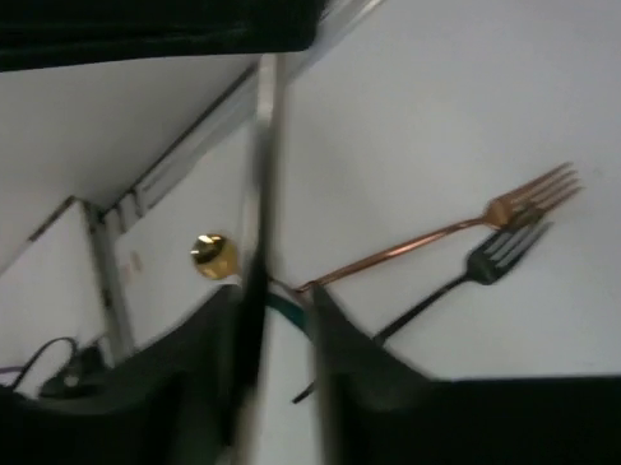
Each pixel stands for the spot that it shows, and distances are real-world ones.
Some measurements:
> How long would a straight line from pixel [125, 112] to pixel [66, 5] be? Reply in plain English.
The real-world distance between pixel [125, 112] and pixel [66, 5] is approximately 529 mm.
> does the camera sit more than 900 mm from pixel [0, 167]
No.
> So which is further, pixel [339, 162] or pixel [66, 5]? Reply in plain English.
Of pixel [339, 162] and pixel [66, 5], the camera is farther from pixel [339, 162].
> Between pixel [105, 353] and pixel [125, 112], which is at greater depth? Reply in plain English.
Of pixel [105, 353] and pixel [125, 112], the more remote from the camera is pixel [125, 112].
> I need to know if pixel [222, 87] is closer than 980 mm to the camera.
Yes.
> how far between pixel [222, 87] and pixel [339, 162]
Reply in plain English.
The 3D distance between pixel [222, 87] and pixel [339, 162] comes to 252 mm.
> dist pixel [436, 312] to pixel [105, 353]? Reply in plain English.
The estimated distance from pixel [105, 353] to pixel [436, 312] is 334 mm.
